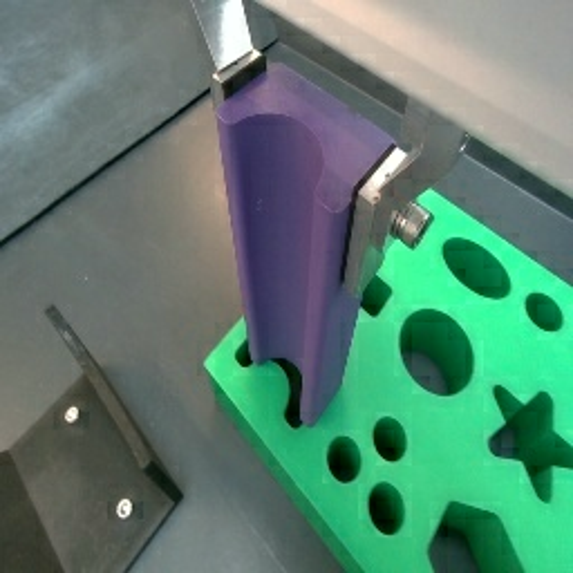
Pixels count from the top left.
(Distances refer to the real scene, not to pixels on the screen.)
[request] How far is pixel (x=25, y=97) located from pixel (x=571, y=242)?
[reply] approx. 59.2 cm
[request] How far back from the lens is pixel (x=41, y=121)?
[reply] approx. 38.5 cm
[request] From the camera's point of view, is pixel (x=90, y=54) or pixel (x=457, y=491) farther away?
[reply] pixel (x=90, y=54)
